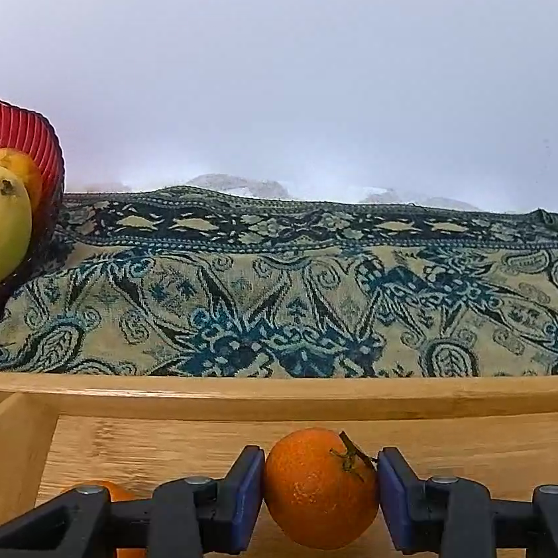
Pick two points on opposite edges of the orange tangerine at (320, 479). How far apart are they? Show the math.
Physical span ≈ 3.6 cm
Edges: (319, 427), (323, 550)
Span in the image = √((323 - 319)² + (550 - 427)²) = 123 px
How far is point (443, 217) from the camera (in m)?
0.445
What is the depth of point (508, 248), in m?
0.402
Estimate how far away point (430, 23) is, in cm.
39.7
